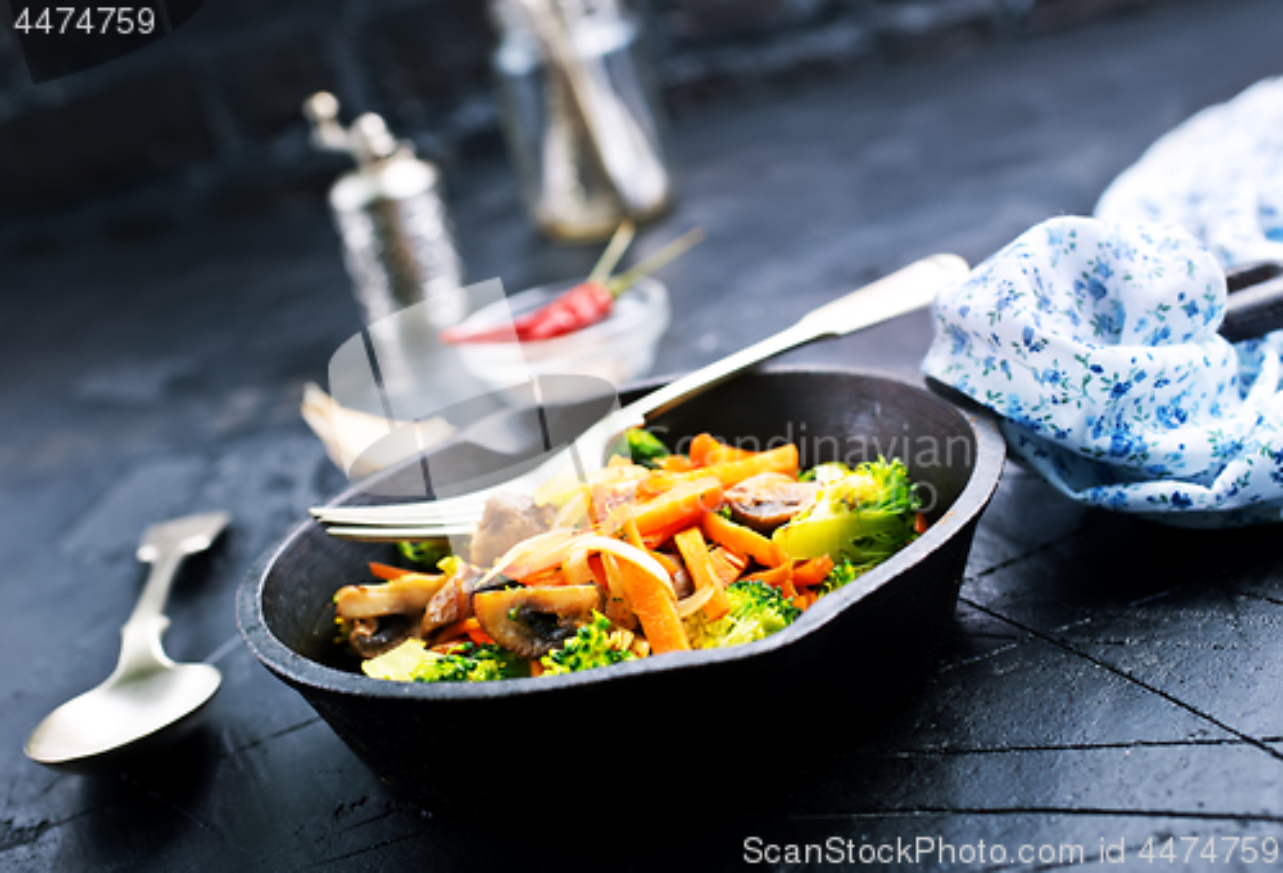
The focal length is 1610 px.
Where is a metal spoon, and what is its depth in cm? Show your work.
Position in the image: (137, 668)
Edge pixels: (83, 769), (214, 514)
Apparent span = √((214 − 83)² + (769 − 514)²) = 287 px
True span ≈ 8.5 cm
Distance = focal length × true span / apparent span = 1610 × 8.5 / 287 = 47.7 cm
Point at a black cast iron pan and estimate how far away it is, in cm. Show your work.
Position in the image: (683, 684)
Edge pixels: (334, 730), (986, 504)
Apparent span = √((986 − 334)² + (730 − 504)²) = 690 px
True span ≈ 16.8 cm
Distance = focal length × true span / apparent span = 1610 × 16.8 / 690 = 39.2 cm
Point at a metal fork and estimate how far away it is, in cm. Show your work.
Position in the image: (650, 404)
Edge pixels: (342, 537), (963, 260)
Apparent span = √((963 − 342)² + (537 − 260)²) = 680 px
True span ≈ 19.9 cm
Distance = focal length × true span / apparent span = 1610 × 19.9 / 680 = 47.1 cm
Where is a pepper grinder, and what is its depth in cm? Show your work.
Position in the image: (391, 219)
Edge pixels: (327, 93), (440, 327)
Apparent span = √((440 − 327)² + (327 − 93)²) = 260 px
True span ≈ 11.5 cm
Distance = focal length × true span / apparent span = 1610 × 11.5 / 260 = 71.2 cm
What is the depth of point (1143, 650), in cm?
42.7
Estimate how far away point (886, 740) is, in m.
0.418
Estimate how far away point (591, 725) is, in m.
0.380
